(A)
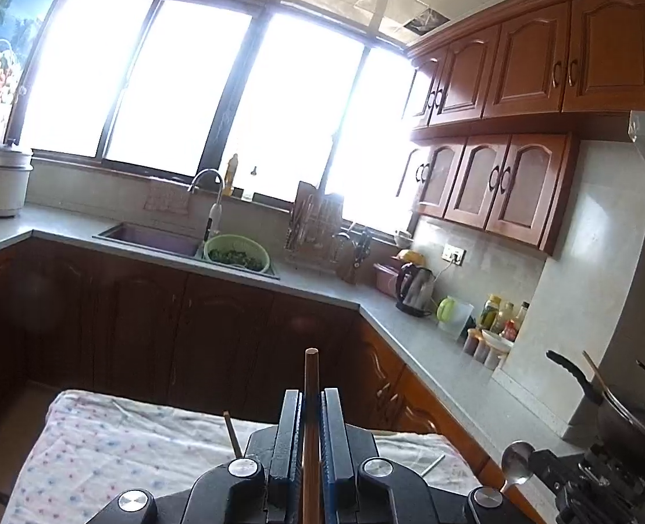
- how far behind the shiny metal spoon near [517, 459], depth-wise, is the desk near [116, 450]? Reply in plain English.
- 0.178 m behind.
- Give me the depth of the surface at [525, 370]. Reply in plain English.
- Maybe 0.974 m.
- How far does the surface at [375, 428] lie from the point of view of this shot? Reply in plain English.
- Approximately 1.132 m.
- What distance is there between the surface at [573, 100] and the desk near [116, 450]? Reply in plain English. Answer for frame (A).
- Looks like 1.372 m.
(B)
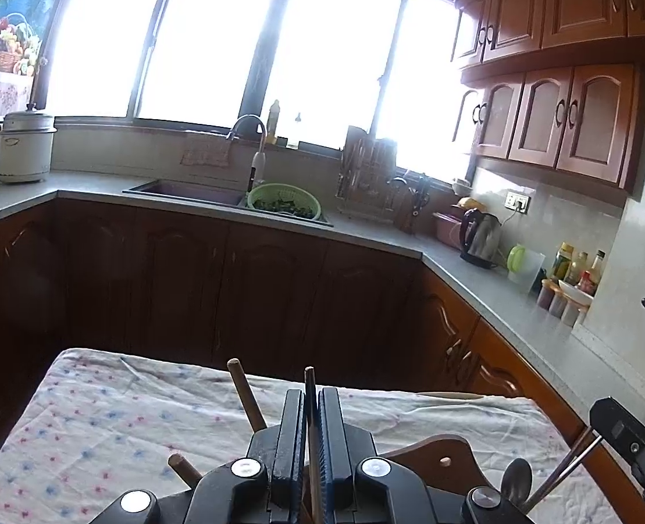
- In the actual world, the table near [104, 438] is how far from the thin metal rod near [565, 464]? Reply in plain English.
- Estimated: 0.402 m.
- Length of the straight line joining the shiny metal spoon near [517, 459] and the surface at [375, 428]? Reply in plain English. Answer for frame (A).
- Close to 1.001 m.
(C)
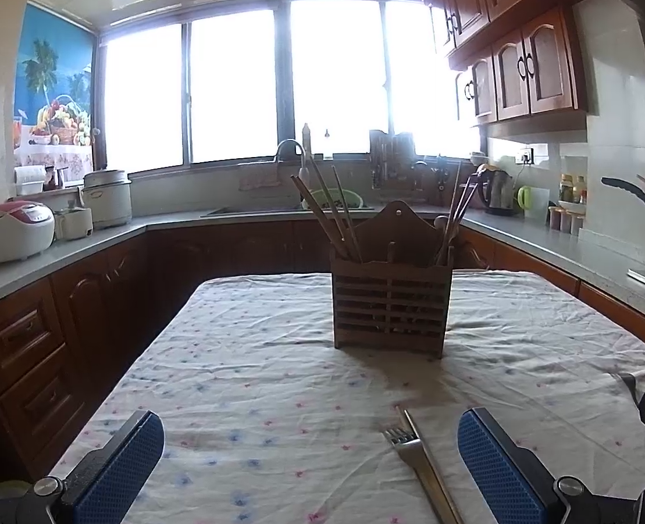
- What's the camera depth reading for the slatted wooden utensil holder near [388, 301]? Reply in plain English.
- About 0.426 m from the camera.
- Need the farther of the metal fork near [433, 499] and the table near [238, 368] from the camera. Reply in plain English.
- The table sits farther back.
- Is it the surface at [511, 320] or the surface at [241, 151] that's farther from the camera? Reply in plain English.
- The surface at [241, 151] is the more distant one.
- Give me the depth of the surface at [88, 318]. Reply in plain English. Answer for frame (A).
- It's about 1.230 m away.
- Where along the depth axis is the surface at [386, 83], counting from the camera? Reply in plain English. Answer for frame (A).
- Estimated at 2.098 m.
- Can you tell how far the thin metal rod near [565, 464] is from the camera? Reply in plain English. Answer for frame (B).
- Roughly 0.156 m from the viewpoint.
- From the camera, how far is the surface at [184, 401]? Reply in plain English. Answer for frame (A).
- Approximately 1.421 m.
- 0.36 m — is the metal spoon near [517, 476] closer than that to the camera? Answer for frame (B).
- yep
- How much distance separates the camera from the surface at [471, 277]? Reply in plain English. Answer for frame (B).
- About 1.162 m from the camera.
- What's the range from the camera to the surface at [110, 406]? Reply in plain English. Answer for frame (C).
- About 0.317 m.
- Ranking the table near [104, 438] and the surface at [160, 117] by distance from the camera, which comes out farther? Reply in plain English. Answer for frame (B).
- That's the surface at [160, 117].
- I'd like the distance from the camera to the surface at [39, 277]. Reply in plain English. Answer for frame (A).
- Estimated at 1.132 m.
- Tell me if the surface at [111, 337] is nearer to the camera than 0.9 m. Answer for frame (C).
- nope
